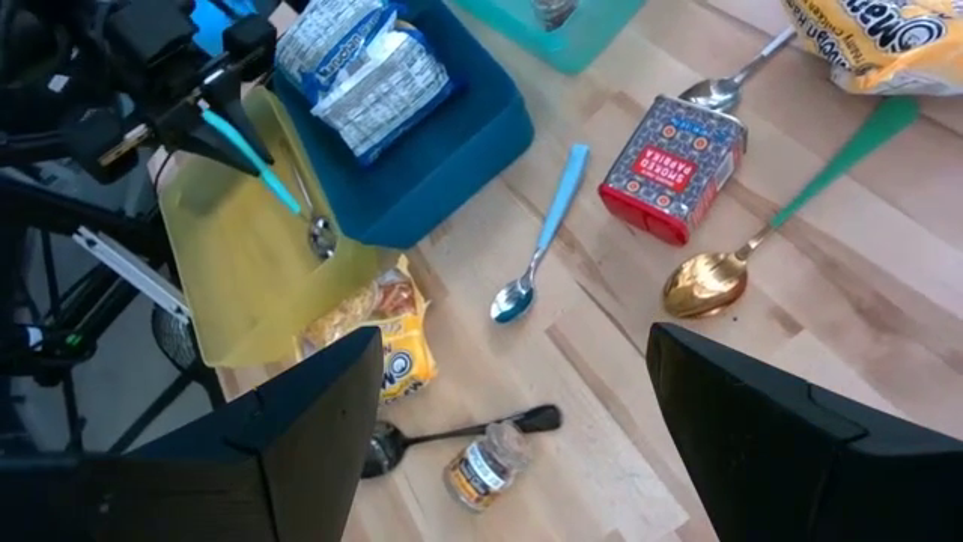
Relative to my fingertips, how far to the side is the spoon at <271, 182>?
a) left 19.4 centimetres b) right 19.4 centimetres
a)
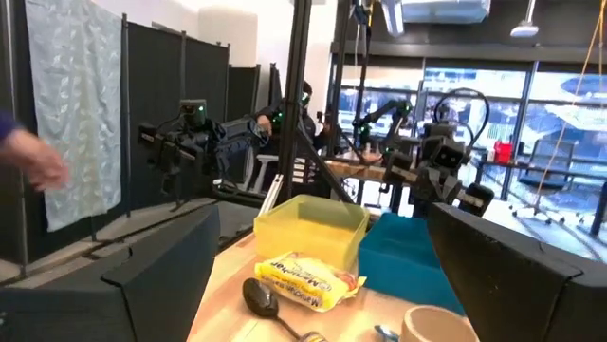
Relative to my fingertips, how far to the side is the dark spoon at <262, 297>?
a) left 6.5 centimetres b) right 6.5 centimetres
a)
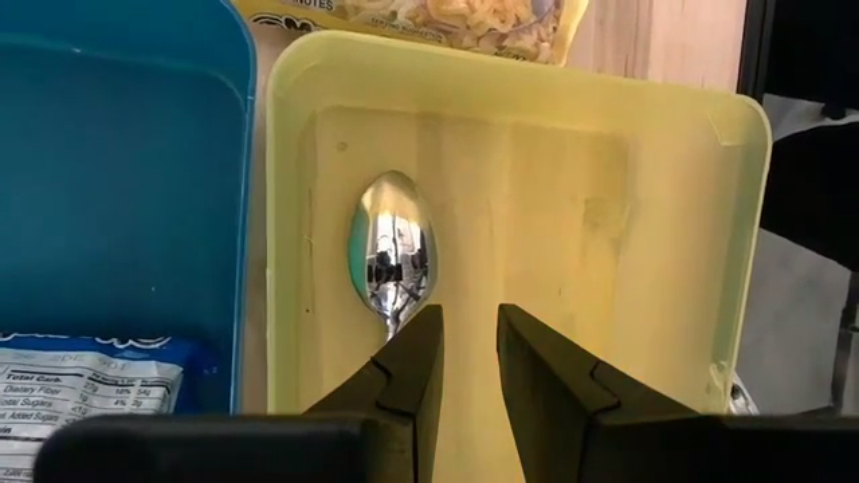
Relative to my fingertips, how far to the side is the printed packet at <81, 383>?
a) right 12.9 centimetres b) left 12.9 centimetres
b)
